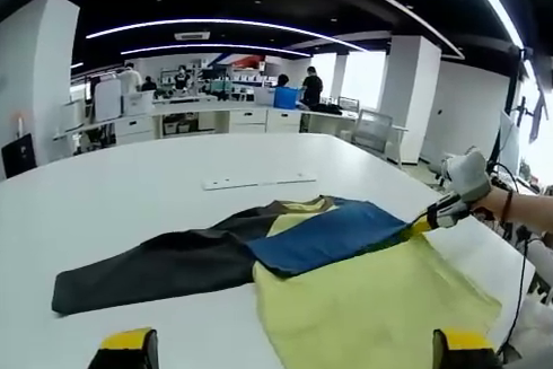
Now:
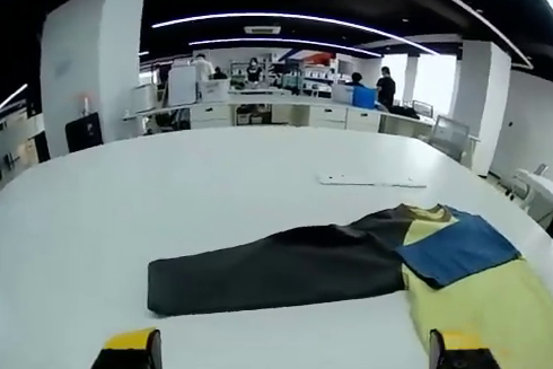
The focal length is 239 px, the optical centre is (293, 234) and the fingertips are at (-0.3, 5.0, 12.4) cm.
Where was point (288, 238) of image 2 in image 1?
[155, 244]
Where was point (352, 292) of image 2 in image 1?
[202, 287]
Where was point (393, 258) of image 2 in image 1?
[247, 254]
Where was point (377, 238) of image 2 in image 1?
[235, 236]
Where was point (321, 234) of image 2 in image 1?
[180, 238]
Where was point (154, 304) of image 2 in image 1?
[57, 306]
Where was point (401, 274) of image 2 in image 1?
[250, 268]
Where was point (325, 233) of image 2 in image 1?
[184, 237]
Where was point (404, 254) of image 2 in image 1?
[255, 248]
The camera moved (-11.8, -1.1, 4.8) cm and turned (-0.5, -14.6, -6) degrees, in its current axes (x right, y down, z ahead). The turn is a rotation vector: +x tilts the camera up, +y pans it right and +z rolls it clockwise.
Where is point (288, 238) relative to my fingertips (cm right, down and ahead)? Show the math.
In image 1: (155, 244)
Lens distortion: too large to triangulate
Depth by eye ≈ 32.4 cm
Right of the camera = (x − centre x) × depth ÷ focal length = (288 − 293) × 32.4 ÷ 239 = -0.7 cm
Down from the camera = (y − centre y) × depth ÷ focal length = (238 − 234) × 32.4 ÷ 239 = 0.5 cm
Offset = (right, down, depth) − fingertips = (-0.7, 0.5, 32.4) − (-0.3, 5.0, 12.4) = (-0.4, -4.5, 20.0) cm
Between the fingers? no
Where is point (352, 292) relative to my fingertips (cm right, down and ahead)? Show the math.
In image 1: (202, 287)
Lens distortion: too large to triangulate
Depth by eye ≈ 26.4 cm
Right of the camera ≈ 6.9 cm
Down from the camera ≈ 6.8 cm
Offset = (right, down, depth) − fingertips = (6.9, 6.8, 26.4) − (-0.3, 5.0, 12.4) = (7.2, 1.8, 14.0) cm
Between the fingers? no
